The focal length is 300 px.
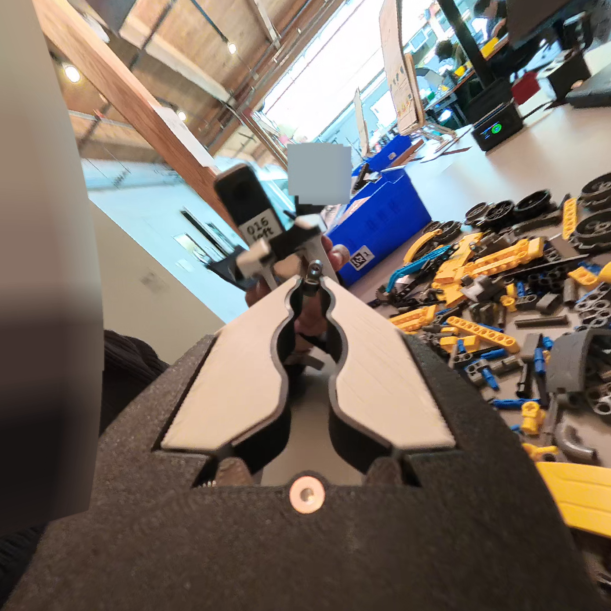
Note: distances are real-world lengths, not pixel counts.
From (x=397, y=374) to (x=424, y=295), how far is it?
0.875 ft

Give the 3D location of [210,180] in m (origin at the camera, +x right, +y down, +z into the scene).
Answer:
(-0.595, -0.787, 1.893)

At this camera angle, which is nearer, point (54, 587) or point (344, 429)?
point (54, 587)

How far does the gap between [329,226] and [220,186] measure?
29.2 cm

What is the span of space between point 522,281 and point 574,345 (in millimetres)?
105

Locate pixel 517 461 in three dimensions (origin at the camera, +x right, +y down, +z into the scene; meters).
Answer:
(0.044, 0.033, 0.060)

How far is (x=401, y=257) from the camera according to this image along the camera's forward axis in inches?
18.95

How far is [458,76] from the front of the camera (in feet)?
11.507

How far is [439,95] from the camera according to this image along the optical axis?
4.138 meters

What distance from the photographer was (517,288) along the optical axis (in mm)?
234

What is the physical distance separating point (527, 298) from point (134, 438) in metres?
0.253

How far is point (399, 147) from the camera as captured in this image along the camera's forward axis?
6.184ft

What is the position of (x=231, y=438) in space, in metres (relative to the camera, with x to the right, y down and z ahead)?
(-0.016, 0.029, 0.066)

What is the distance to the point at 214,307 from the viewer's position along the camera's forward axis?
14.478 feet

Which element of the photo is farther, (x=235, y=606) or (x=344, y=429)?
(x=344, y=429)

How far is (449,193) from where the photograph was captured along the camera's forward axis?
551mm

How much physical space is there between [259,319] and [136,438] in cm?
5.0

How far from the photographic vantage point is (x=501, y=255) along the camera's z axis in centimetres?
26.4

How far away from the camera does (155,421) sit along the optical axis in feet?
0.229
